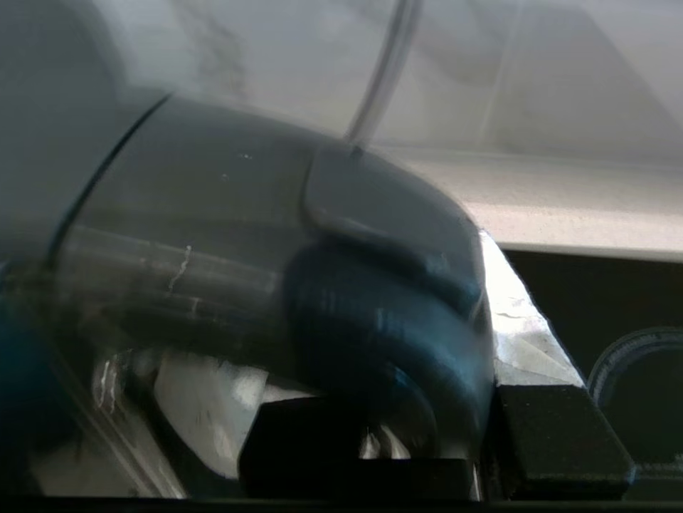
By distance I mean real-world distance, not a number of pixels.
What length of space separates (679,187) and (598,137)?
105 millimetres

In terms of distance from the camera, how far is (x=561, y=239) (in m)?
0.392

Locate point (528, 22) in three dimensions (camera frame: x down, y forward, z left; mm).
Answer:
(-167, 321, -134)

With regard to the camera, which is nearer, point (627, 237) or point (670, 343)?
point (670, 343)

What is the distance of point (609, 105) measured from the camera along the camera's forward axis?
1.196 feet

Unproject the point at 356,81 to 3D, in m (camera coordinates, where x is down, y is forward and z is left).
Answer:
(-0.134, 0.355, -0.012)

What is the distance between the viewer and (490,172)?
16.03 inches

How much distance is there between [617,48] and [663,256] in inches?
7.13

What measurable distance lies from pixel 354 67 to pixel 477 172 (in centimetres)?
14.3

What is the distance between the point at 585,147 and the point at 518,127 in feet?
0.227

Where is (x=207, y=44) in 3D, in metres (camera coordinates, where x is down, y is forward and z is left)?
(-0.152, 0.337, 0.096)

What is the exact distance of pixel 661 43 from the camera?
1.078ft

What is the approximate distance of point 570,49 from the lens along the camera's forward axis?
13.12 inches

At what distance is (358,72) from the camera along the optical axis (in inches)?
13.75

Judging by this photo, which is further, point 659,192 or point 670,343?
point 659,192

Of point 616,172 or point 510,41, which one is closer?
point 510,41

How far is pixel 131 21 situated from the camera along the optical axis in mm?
326

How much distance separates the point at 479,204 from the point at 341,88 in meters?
0.159

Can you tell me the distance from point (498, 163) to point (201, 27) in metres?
0.262

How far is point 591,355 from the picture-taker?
1.030 feet

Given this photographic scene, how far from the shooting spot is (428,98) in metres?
0.364
